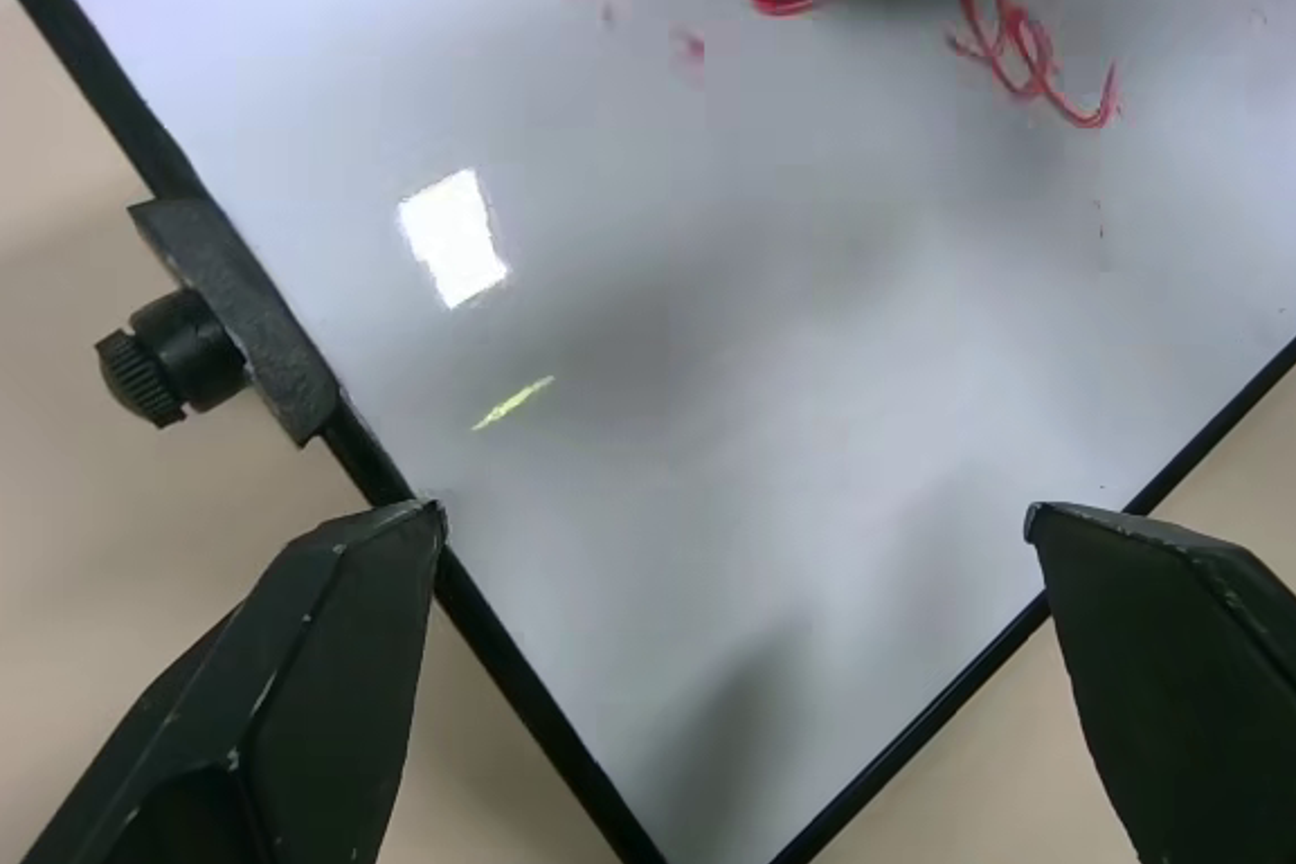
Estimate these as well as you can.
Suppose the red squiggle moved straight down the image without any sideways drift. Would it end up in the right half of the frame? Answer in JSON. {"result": "yes"}
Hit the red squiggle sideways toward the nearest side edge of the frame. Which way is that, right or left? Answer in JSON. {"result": "right"}
